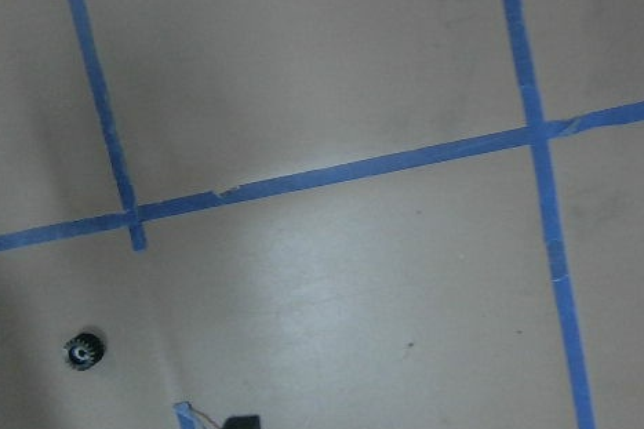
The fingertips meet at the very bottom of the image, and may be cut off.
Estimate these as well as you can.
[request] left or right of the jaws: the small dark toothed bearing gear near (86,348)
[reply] Left.
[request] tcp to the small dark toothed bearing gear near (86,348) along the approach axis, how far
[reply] 9.3 inches.
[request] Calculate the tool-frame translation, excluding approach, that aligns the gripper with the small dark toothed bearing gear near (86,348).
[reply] Left 8.4 inches, then down 2.6 inches.
